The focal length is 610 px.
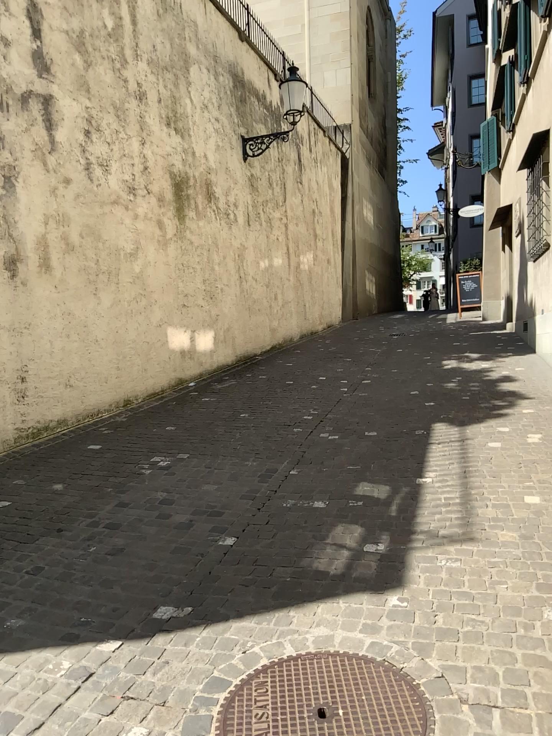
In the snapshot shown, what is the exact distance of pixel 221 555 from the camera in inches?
133

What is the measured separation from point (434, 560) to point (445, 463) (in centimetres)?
155

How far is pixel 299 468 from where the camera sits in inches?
188

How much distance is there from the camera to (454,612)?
260cm

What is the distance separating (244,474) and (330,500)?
899mm

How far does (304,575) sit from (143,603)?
79 cm

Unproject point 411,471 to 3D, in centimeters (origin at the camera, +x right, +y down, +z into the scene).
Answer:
(97, 76, 444)

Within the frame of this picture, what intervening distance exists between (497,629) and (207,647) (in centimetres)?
117

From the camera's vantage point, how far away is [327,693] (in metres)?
2.19

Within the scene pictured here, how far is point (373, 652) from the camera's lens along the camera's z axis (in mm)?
2389

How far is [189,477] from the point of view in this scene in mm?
4699

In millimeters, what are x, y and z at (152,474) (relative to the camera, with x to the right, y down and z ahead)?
(-974, 847, 4793)

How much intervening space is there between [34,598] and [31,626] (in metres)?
0.25

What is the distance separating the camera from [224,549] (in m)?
3.44

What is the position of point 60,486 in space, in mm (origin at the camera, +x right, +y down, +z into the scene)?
(-1602, 887, 4539)

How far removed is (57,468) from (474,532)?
3304 mm

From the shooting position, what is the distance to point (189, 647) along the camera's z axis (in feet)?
8.26

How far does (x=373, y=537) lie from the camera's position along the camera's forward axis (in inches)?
134
